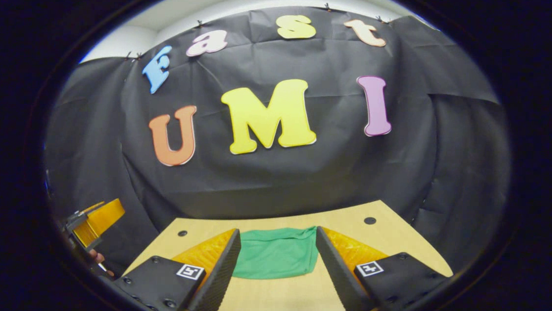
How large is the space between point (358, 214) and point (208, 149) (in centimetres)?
71.6

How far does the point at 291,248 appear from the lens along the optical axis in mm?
394

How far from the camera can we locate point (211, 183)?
68.3 centimetres

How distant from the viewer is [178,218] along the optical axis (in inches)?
26.56

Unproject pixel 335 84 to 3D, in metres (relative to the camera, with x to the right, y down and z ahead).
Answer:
(0.277, -0.383, 0.634)

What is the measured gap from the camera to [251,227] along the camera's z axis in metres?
0.543

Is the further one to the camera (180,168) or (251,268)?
(180,168)

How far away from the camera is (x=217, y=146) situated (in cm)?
66.6

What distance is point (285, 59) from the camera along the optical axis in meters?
0.634

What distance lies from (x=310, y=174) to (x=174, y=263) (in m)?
0.675

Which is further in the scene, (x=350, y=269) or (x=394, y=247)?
(x=394, y=247)

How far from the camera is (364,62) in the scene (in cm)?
59.8

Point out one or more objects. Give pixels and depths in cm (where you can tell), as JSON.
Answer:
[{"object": "table", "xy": [275, 304]}, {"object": "shirt", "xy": [277, 254], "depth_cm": 36.5}]

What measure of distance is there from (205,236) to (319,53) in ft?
3.467

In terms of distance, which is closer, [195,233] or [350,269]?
[350,269]

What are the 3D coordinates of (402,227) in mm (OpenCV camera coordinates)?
(454, 276, 367)

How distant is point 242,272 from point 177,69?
97.9cm

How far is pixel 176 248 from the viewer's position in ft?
1.239
